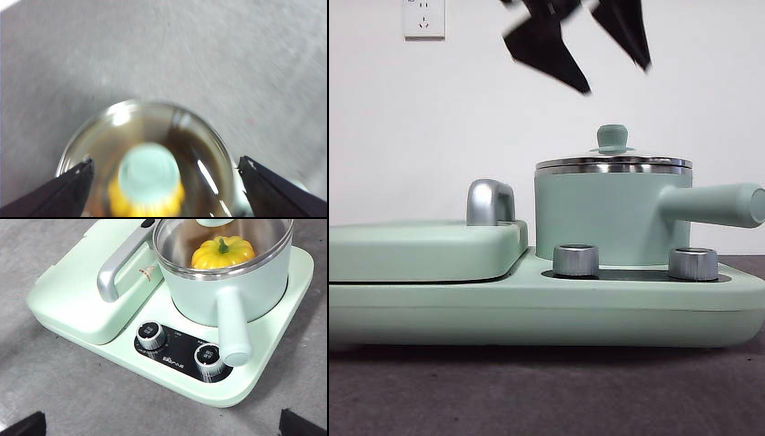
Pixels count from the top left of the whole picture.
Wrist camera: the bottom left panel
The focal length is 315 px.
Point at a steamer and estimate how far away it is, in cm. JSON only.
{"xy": [233, 291], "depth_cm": 33.4}
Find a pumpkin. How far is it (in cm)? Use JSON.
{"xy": [223, 252], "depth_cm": 38.5}
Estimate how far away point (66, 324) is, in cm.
42.4
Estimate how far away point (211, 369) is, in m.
0.345
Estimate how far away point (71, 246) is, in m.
0.682
